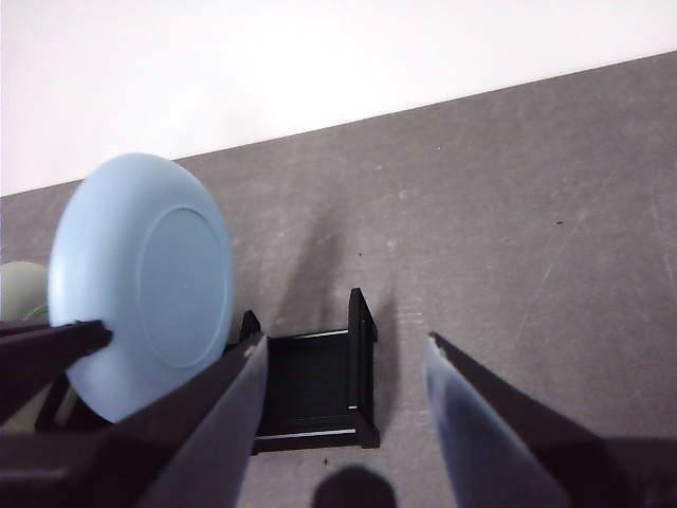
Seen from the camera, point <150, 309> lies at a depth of 29.0 cm.
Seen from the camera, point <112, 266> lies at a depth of 26.7 cm.
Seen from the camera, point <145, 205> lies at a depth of 29.4 cm.
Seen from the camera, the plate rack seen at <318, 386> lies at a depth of 46.2 cm.
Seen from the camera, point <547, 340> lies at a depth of 44.1 cm.
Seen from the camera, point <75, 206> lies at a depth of 27.0 cm.
